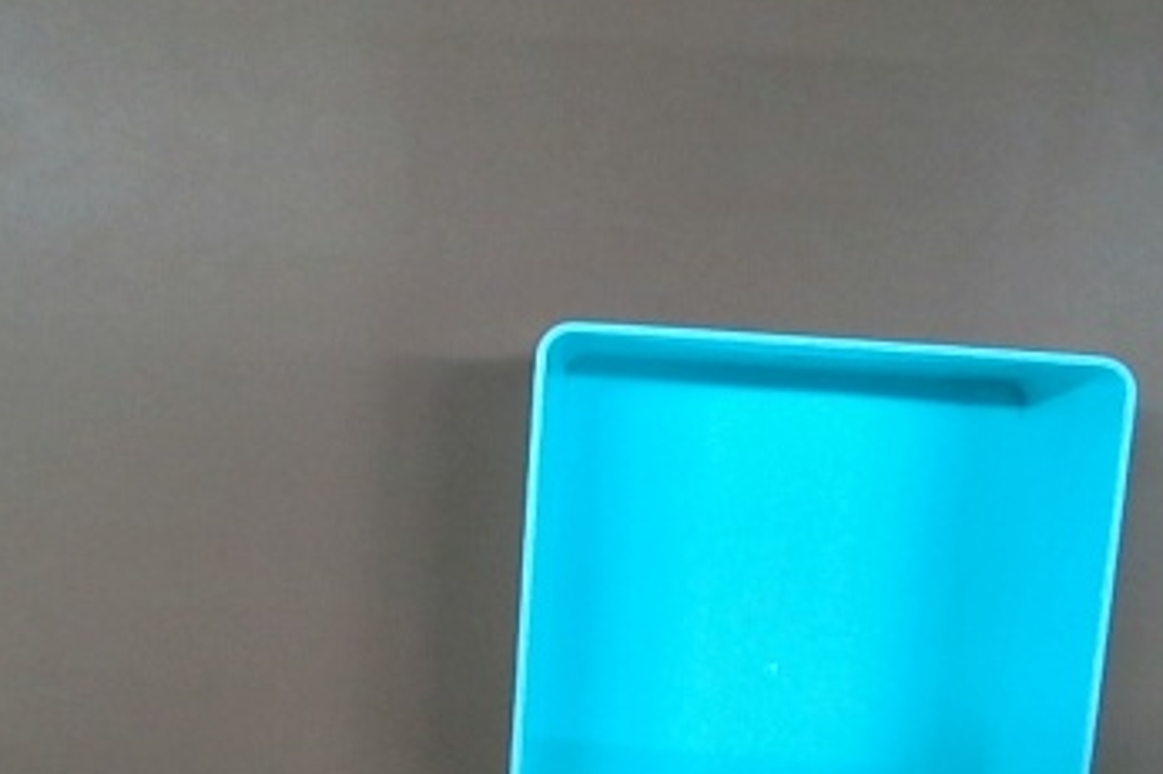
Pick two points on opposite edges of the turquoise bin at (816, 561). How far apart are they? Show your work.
Physical span ≈ 26.1 cm
Opposite edges: (519, 688), (1093, 731)
Apparent span = sqrt((1093 - 519)^2 + (731 - 688)^2) = 576 px
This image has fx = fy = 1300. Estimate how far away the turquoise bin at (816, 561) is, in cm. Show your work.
Distance from the camera = focal length * physical span / apparent span = 1300 * 26.1 / 576 = 58.9 cm
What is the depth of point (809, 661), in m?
0.633
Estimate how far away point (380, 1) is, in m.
0.605
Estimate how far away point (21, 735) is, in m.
0.652
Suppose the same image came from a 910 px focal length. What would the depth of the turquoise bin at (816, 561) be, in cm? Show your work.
Distance from the camera = focal length * physical span / apparent span = 910 * 26.1 / 576 = 41.2 cm
